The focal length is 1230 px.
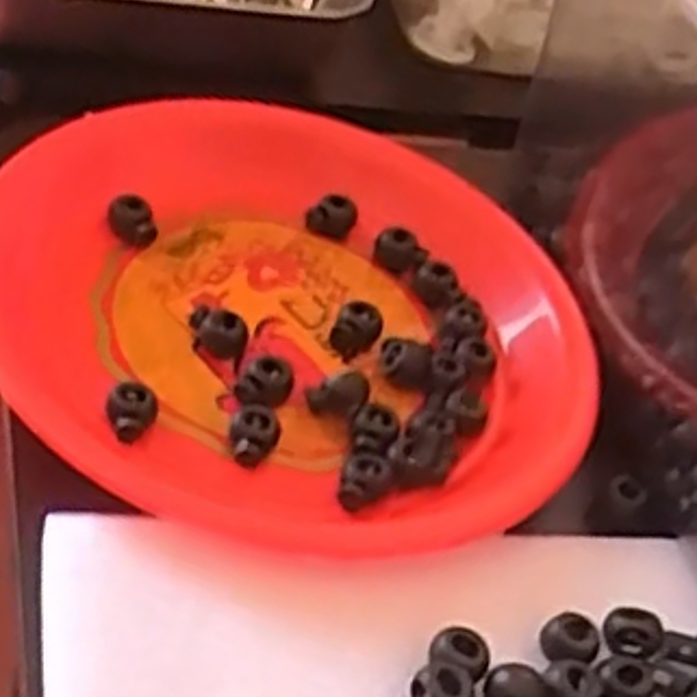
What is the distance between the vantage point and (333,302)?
48.7cm

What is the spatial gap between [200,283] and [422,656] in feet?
0.590

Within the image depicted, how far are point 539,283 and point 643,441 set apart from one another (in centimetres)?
8.5

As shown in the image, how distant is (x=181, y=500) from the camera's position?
1.221 ft

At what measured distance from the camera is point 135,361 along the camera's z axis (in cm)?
44.1

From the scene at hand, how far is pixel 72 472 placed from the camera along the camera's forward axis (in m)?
0.370

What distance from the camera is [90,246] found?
46.8cm

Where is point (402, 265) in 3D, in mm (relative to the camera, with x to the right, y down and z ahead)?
(20, -32, 510)

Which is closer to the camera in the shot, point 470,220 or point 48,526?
point 48,526

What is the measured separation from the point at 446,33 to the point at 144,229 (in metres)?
0.214

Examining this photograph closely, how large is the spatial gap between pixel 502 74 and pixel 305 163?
0.489ft

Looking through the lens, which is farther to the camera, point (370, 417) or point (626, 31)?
point (626, 31)

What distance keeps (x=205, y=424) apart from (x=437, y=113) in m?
0.259

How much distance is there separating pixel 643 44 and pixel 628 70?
0.013 metres

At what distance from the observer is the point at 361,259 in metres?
0.513

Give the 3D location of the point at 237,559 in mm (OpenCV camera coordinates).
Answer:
(-33, 64, 366)

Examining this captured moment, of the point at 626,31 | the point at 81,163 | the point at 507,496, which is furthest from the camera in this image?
the point at 626,31

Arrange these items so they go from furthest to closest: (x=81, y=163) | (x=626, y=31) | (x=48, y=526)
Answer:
1. (x=626, y=31)
2. (x=81, y=163)
3. (x=48, y=526)

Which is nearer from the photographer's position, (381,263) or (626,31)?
(381,263)

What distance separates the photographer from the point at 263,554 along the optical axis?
0.368m

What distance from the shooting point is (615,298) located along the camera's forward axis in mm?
495

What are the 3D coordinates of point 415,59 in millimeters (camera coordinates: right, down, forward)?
(30, -137, 619)

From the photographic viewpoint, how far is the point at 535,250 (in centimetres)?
51.7
